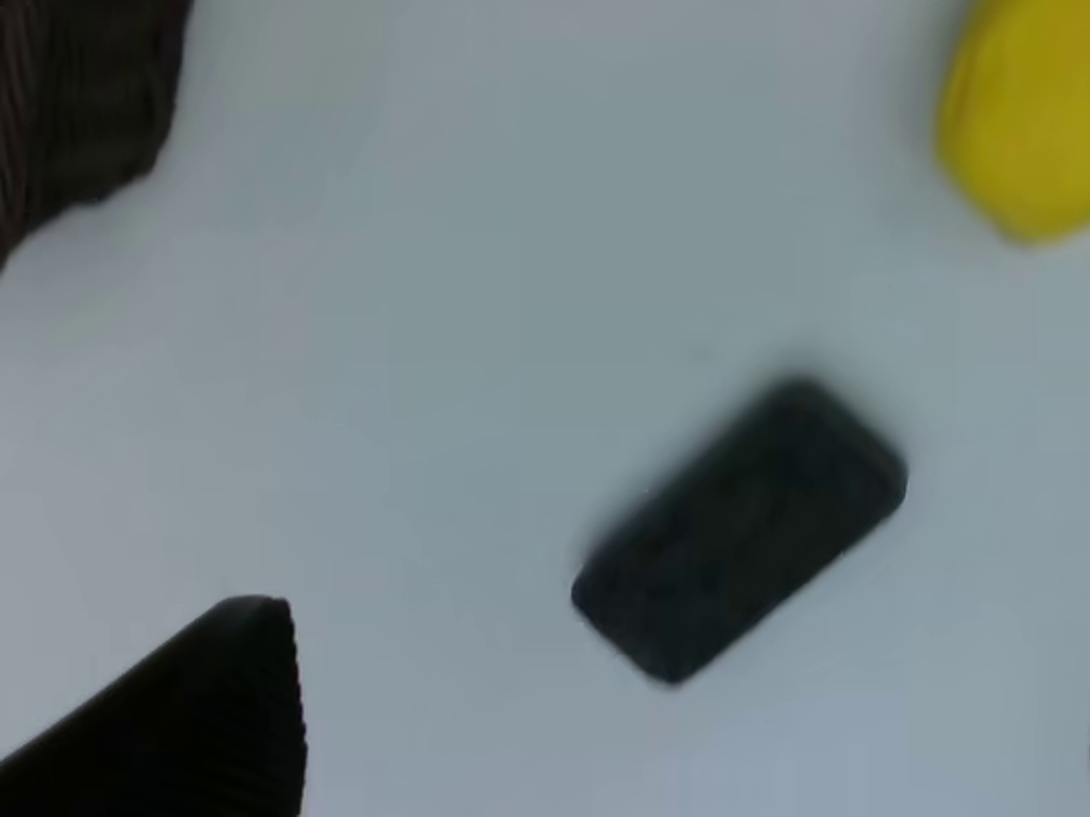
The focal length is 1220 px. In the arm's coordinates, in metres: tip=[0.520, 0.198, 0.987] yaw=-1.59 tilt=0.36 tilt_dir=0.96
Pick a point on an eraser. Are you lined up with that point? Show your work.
Eraser: at (740, 528)
Going straight down, the gripper lands at: (924, 274)
Error right in the image ~ -0.052 m
Error up in the image ~ -0.081 m
Image right, in the arm's axes = (cos(yaw), sin(yaw)) = (cos(-1.59), sin(-1.59)) = (-0.019, -1.000)
Image up, in the arm's axes = (-sin(yaw), cos(yaw)) = (1.000, -0.019)
Move = error right * image right + error up * image up = -0.052 * (-0.019, -1.000) + (-0.081) * (1.000, -0.019) = (-0.080, 0.054) m
Goal = tip + move = (0.520, 0.198) + (-0.080, 0.054) = (0.440, 0.252) m
Distance to move = sqrt((-0.080)**2 + 0.054**2) = 0.097 m
Lined up (within 0.02 m)? 0.097 >= 0.02, so no
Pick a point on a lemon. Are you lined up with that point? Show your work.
Lemon: at (1074, 71)
Going straight down, the gripper lands at: (924, 274)
Error right in the image ~ 0.037 m
Error up in the image ~ 0.055 m
Image right, in the arm's axes = (cos(yaw), sin(yaw)) = (cos(-1.59), sin(-1.59)) = (-0.019, -1.000)
Image up, in the arm's axes = (-sin(yaw), cos(yaw)) = (1.000, -0.019)
Move = error right * image right + error up * image up = 0.037 * (-0.019, -1.000) + 0.055 * (1.000, -0.019) = (0.054, -0.038) m
Goal = tip + move = (0.520, 0.198) + (0.054, -0.038) = (0.574, 0.160) m
Distance to move = sqrt(0.054**2 + (-0.038)**2) = 0.066 m
Lined up (within 0.02 m)? 0.066 >= 0.02, so no
